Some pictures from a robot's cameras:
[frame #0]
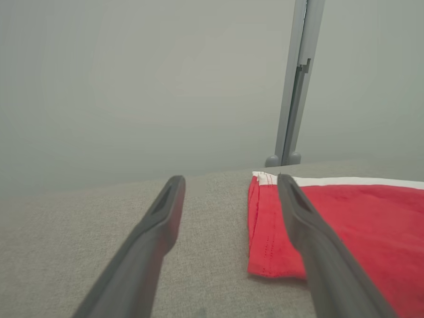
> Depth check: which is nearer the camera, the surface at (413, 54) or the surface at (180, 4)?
The surface at (180, 4).
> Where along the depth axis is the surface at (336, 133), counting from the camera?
684 mm.
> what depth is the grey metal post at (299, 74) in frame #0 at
589 mm.
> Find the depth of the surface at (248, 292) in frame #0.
170 mm.
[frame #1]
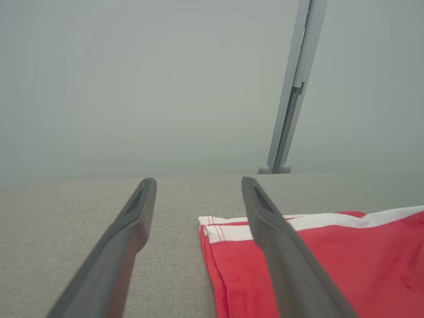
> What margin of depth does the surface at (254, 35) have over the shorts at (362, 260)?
356 mm.
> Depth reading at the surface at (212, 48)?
557 mm.
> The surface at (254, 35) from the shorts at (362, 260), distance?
549 mm.
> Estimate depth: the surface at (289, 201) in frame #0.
88 mm.
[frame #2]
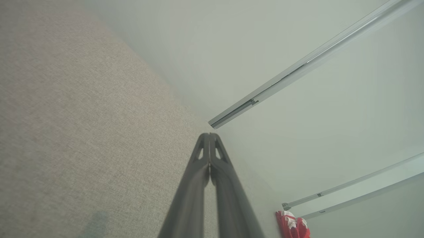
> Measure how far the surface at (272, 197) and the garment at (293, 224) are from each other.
178 mm.
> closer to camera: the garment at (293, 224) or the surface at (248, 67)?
The garment at (293, 224).
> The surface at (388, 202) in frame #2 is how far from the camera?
932 mm.
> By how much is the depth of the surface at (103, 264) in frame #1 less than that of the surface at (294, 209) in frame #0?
23 mm.
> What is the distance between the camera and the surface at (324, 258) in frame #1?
213 mm.
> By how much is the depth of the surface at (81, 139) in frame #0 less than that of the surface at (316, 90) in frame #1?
114 mm.
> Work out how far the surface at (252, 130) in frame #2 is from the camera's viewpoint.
889 mm.
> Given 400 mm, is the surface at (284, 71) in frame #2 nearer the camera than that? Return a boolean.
False
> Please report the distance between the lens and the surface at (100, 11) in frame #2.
538 mm.
